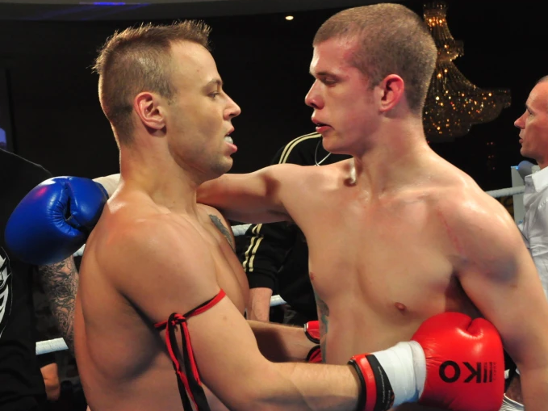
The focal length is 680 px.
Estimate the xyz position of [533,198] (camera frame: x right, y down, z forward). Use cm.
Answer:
(89, -2, 235)

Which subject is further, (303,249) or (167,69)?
(303,249)

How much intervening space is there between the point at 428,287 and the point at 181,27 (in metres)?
0.75

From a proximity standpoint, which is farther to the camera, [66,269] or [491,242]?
[66,269]

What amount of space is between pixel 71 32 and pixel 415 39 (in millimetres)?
5516

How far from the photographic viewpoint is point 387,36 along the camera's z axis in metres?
1.43

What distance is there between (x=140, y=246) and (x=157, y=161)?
0.78ft

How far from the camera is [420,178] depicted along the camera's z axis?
4.70ft

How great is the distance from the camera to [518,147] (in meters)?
8.70

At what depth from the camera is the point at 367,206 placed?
4.92ft

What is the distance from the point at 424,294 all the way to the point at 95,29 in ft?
18.9

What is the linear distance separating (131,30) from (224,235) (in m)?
0.50

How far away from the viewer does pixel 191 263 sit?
1.21 meters

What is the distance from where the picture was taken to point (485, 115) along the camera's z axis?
4.51 meters

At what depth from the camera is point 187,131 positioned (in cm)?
138

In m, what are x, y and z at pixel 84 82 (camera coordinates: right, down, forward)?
(-1.87, -1.21, 6.71)

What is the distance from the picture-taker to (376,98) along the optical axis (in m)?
1.44

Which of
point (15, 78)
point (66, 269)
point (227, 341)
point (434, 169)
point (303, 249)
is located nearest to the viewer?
point (227, 341)

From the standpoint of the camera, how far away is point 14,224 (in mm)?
1375

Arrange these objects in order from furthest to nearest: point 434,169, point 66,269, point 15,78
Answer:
point 15,78 > point 66,269 > point 434,169

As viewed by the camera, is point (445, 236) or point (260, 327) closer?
point (445, 236)

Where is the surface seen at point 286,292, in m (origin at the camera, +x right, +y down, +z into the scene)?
(0.04, 0.30, 2.34)

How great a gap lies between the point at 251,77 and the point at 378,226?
6388mm
